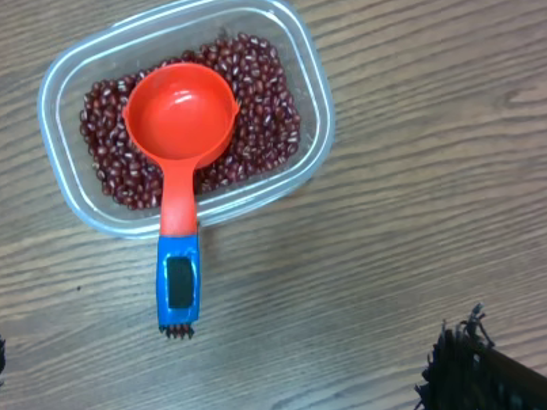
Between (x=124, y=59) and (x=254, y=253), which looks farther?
(x=254, y=253)

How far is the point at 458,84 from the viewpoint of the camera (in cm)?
32.6

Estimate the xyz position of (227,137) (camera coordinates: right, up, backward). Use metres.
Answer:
(-0.028, 0.039, -0.256)

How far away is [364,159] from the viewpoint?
0.323 m

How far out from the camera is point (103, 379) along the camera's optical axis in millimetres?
314

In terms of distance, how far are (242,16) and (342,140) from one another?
116mm

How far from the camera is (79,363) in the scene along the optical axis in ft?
1.023

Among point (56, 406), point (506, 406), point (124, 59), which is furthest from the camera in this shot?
point (56, 406)

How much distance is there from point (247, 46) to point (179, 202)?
111 mm

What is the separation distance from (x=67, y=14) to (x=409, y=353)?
0.348 meters

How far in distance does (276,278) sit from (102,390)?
15.2cm

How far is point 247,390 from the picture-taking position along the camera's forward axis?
0.324m

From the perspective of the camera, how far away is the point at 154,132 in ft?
0.859

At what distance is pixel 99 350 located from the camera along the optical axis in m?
0.313

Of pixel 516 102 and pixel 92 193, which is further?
pixel 516 102

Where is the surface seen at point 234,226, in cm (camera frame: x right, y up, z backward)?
(-2.9, -1.5, -31.7)

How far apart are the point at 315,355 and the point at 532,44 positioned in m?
0.270

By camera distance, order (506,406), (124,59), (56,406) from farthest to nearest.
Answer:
1. (56,406)
2. (124,59)
3. (506,406)

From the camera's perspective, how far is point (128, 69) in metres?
0.262

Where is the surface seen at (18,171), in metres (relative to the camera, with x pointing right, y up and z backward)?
(-0.186, 0.024, -0.300)

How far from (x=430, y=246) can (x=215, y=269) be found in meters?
0.155

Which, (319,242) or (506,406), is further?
(319,242)

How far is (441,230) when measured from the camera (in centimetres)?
33.1
